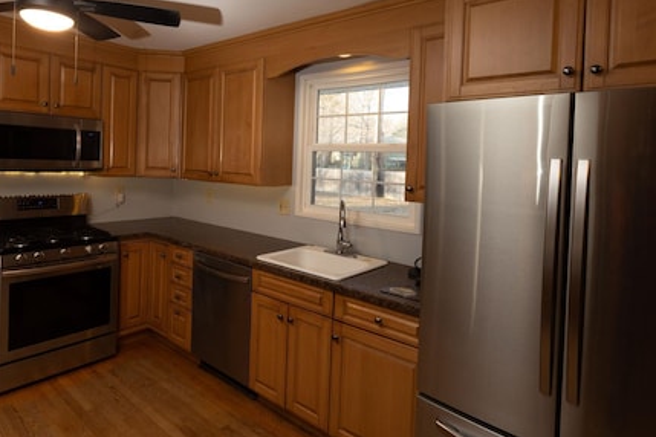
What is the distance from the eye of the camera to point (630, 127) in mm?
1349

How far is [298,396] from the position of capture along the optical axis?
8.49 ft

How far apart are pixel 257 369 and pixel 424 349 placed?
1.31m

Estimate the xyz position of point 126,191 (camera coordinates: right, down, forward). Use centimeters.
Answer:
(-182, -25, 385)

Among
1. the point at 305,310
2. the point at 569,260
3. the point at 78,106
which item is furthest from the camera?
the point at 78,106

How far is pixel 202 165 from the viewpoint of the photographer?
345cm

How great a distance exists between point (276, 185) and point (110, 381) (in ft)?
5.67

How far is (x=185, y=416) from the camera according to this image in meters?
2.68

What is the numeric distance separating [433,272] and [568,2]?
1.06 m

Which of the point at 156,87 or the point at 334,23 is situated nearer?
the point at 334,23

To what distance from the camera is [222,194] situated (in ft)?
12.5

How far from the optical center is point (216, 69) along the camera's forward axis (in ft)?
10.7

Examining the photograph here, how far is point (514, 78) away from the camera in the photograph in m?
1.64

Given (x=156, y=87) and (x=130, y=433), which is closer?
(x=130, y=433)

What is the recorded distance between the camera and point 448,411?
1787 millimetres

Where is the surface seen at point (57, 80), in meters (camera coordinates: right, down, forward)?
(-1.95, -0.99, 2.97)

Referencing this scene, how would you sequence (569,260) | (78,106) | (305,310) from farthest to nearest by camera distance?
(78,106) → (305,310) → (569,260)

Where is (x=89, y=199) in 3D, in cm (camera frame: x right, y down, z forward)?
(-199, -16, 355)

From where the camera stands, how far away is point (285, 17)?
2.64 metres

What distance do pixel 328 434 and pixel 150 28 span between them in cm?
274

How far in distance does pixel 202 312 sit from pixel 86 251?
3.00 feet

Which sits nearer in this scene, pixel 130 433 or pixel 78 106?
pixel 130 433

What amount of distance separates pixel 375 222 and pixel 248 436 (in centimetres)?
143
